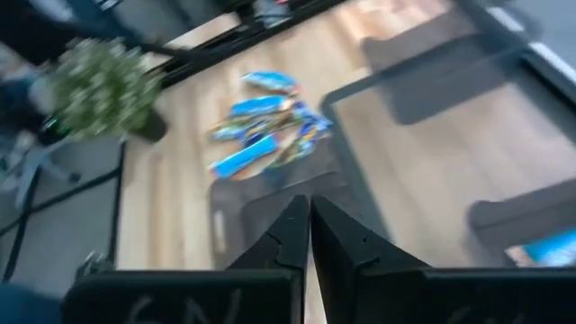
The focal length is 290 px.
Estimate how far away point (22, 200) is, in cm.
200.3
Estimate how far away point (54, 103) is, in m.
0.487
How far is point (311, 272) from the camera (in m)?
0.391
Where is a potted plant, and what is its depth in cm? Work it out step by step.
Location: (106, 90)
Endpoints: (108, 41), (108, 133)
Size in pixels = 133 - 41 = 92 px
Real size: about 15.7 cm
Distance = focal length * real size / size in pixels = 290 * 15.7 / 92 = 49.5 cm
